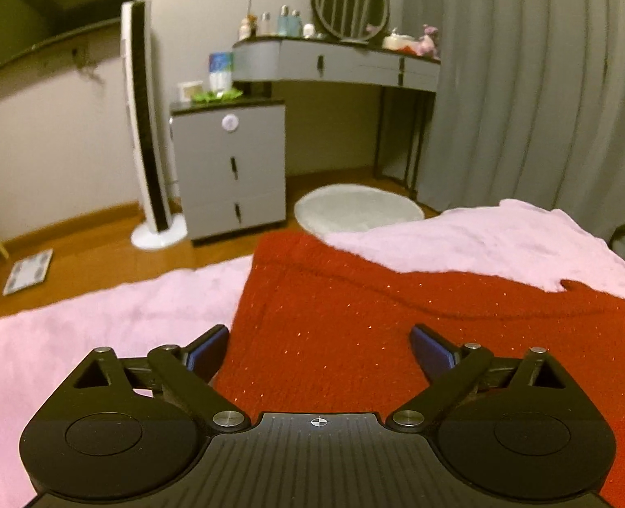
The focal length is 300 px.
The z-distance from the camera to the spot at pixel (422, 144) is 55 inches.
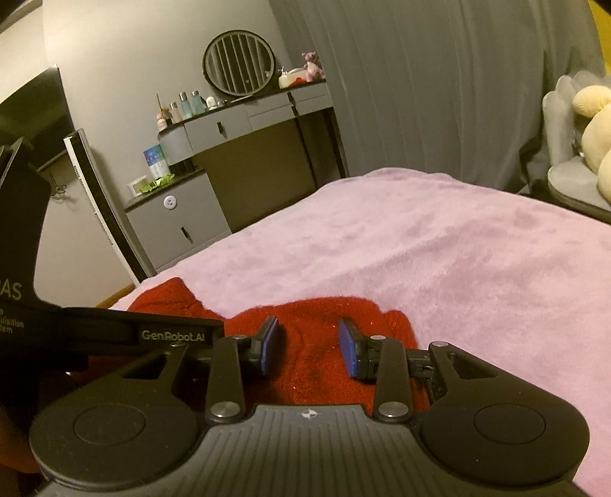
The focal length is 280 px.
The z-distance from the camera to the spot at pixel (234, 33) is 48 inches.
